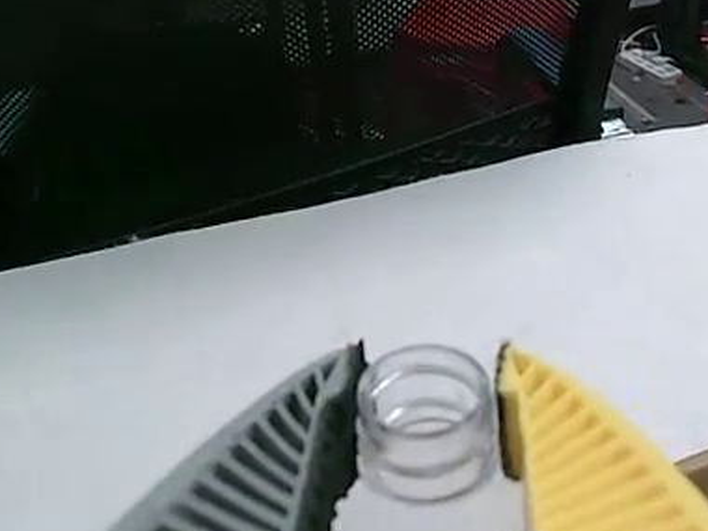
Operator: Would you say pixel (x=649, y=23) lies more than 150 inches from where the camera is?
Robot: nope
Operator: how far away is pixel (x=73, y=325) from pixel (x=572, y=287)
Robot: 8.1 inches
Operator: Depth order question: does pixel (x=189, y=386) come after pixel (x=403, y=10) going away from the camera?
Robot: nope
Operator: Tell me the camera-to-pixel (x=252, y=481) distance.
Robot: 3.9 inches
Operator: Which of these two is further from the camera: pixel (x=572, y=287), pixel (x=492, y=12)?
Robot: pixel (x=492, y=12)
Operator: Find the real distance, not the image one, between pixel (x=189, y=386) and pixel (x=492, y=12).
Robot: 12.5 inches
